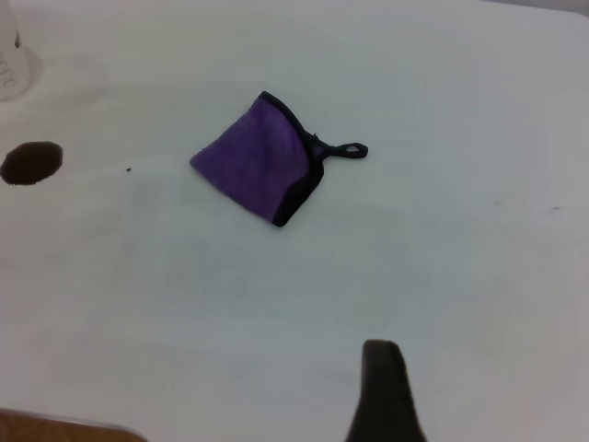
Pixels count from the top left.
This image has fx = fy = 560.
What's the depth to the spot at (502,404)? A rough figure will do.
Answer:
Roughly 18 inches.
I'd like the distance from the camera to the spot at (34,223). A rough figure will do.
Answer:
Roughly 21 inches.
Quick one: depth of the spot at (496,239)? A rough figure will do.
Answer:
Roughly 21 inches.
